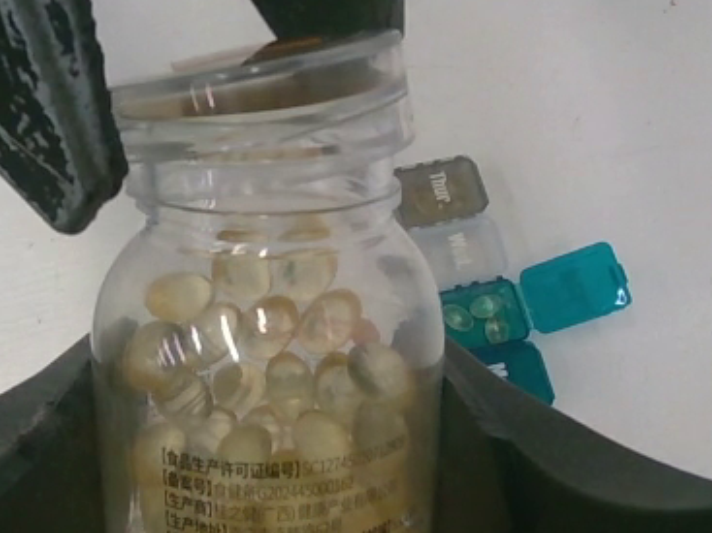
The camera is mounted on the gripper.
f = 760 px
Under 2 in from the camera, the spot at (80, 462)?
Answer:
no
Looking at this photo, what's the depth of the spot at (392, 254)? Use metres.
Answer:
I'd say 0.097 m.
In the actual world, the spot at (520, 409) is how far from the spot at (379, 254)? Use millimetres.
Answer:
Estimated: 27 mm.
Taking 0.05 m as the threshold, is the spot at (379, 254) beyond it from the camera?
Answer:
yes
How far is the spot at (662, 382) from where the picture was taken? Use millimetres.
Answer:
About 340 mm from the camera.
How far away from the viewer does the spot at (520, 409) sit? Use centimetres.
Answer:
The camera is 9.9 cm from the spot at (520, 409).
